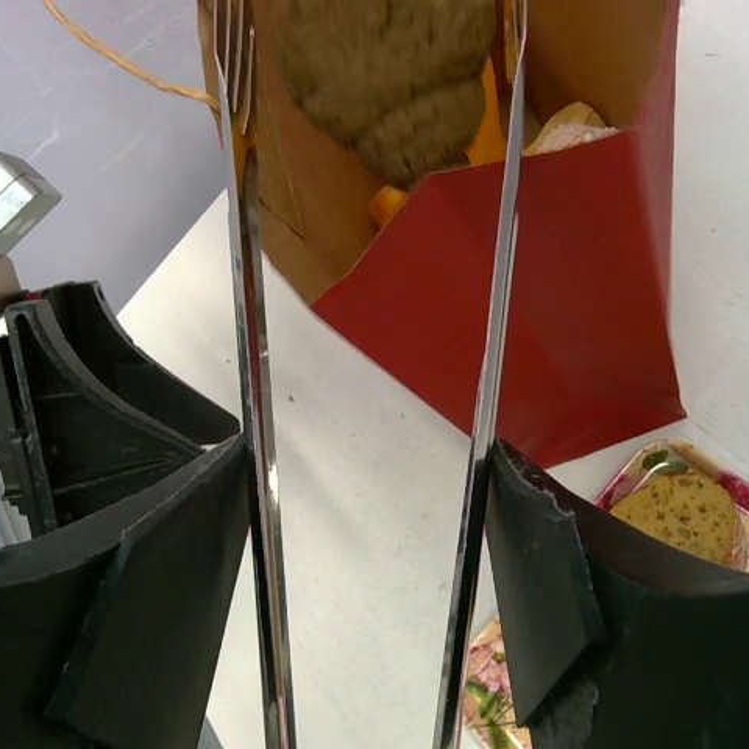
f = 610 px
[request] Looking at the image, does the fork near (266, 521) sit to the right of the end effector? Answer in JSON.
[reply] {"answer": false}
